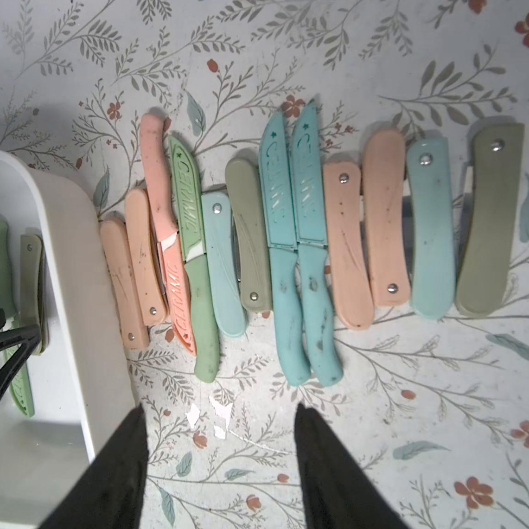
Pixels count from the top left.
- offset to the green ceramic fruit knife at pixel [186, 177], gripper frame: 0.03 metres left, 0.03 metres up and 0.16 metres forward
